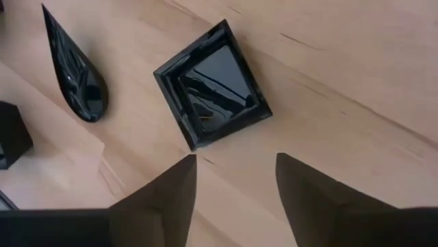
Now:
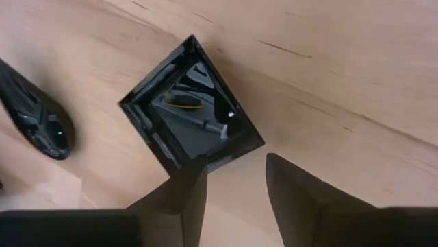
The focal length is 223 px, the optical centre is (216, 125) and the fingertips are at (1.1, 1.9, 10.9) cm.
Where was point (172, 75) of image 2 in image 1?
[202, 53]
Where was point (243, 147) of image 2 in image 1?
[254, 117]
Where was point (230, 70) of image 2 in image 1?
[252, 55]
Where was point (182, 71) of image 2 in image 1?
[211, 50]
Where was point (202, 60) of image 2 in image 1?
[230, 42]
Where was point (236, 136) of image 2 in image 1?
[248, 106]
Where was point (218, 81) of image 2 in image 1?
[241, 62]
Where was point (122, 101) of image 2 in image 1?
[156, 71]
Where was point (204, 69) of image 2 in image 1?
[230, 51]
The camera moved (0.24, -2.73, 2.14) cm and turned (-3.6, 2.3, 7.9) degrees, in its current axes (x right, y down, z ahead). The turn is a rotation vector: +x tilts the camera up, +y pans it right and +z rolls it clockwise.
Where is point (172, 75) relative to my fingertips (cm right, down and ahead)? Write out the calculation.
In image 1: (202, 53)
Lens distortion: small
Without the rotation = (202, 53) rotated by (3.6, -2.3, -7.9) degrees = (182, 40)
Parallax in y = 40 − 75 = -35 px
Pixels from centre = 40 − 125 = -85 px
Depth = (focal length × move down − pixels from centre × move ahead) ÷ parallax = (223 × (-2.73) − (-85) × 2.14) ÷ (-35) = (-608.79 − (-181.9)) ÷ (-35) = -426.89 ÷ (-35) = 12.2 cm
Right of the camera = (x − centre x) × depth ÷ focal length = (172 − 216) × 12.2 ÷ 223 = -2.4 cm
Down from the camera = (y − centre y) × depth ÷ focal length = (75 − 125) × 12.2 ÷ 223 = -2.7 cm
From the fingertips = (right, down, depth) − fingertips = (-2.4, -2.7, 12.2) − (1.1, 1.9, 10.9) = (-3.5, -4.6, 1.3) cm
Is that point where the fingertips would close? no
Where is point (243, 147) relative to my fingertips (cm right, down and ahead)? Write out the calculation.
In image 1: (254, 117)
Lens distortion: small
Without the rotation = (254, 117) rotated by (3.6, -2.3, -7.9) degrees = (243, 99)
Parallax in y = 99 − 147 = -48 px
Pixels from centre = 99 − 125 = -26 px
Depth = (focal length × move down − pixels from centre × move ahead) ÷ parallax = (223 × (-2.73) − (-26) × 2.14) ÷ (-48) = (-608.79 − (-55.64)) ÷ (-48) = -553.15 ÷ (-48) = 11.5 cm
Right of the camera = (x − centre x) × depth ÷ focal length = (243 − 216) × 11.5 ÷ 223 = 1.4 cm
Down from the camera = (y − centre y) × depth ÷ focal length = (147 − 125) × 11.5 ÷ 223 = 1.1 cm
From the fingertips = (right, down, depth) − fingertips = (1.4, 1.1, 11.5) − (1.1, 1.9, 10.9) = (0.3, -0.8, 0.6) cm
Is that point where the fingertips would close? maybe
